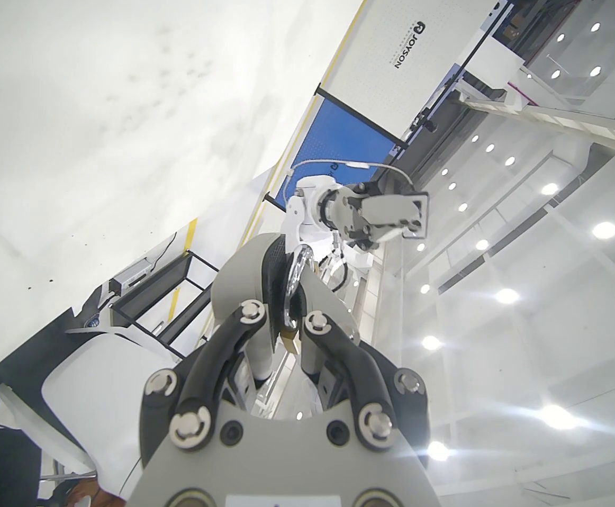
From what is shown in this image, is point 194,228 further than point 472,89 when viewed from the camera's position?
No

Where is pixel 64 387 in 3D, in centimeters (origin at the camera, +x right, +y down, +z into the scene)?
(-39.6, 21.8, 36.1)

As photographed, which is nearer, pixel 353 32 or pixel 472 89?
pixel 353 32

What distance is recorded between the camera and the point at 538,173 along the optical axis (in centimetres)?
791.8

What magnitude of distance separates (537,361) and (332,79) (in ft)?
26.40

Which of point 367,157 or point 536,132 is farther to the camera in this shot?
point 536,132

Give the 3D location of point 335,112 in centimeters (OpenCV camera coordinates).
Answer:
(30.5, -152.1, 275.0)

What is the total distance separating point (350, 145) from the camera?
287.3 cm

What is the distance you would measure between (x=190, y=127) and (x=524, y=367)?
8954mm

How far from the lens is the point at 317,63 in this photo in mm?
488

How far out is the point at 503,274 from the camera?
767.6 cm

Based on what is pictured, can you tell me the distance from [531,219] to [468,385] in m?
5.22

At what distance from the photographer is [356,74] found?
2501 mm

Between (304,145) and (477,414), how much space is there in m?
8.15

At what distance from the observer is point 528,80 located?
24.598 feet

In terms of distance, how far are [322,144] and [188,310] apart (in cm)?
229.8

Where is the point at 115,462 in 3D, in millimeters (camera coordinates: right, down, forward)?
(-296, 324, 342)

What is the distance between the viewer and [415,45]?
7.253ft

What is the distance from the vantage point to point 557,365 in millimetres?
5952

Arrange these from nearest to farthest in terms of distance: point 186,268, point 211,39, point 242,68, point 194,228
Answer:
point 211,39 → point 242,68 → point 194,228 → point 186,268

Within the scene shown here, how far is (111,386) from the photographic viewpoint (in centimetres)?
38.7

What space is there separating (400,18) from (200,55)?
111.10 inches

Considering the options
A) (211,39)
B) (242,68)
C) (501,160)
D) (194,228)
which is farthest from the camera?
(501,160)
